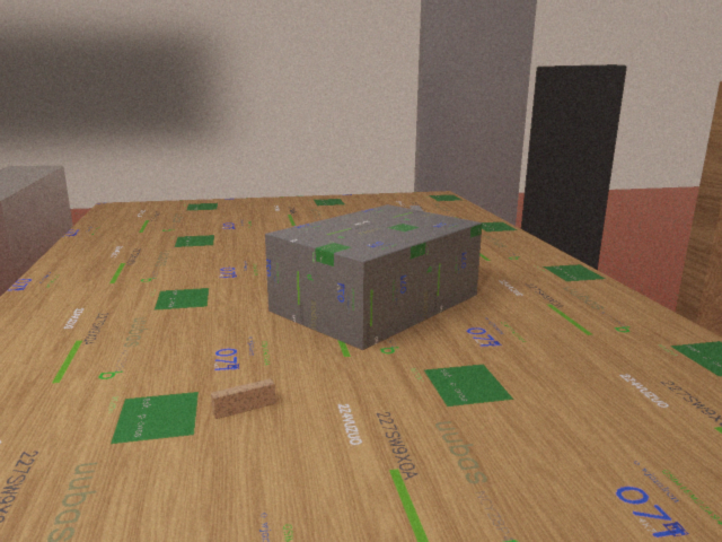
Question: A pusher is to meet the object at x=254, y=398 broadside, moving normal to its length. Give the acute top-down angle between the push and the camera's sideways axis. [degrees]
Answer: 62°

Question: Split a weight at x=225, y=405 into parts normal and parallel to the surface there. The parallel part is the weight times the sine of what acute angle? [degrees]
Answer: 90°

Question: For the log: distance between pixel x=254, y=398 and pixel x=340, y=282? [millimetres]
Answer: 159 mm

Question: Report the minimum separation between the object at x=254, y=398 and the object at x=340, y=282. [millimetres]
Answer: 123 mm

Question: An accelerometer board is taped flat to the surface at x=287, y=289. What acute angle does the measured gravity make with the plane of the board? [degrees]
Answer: 0°

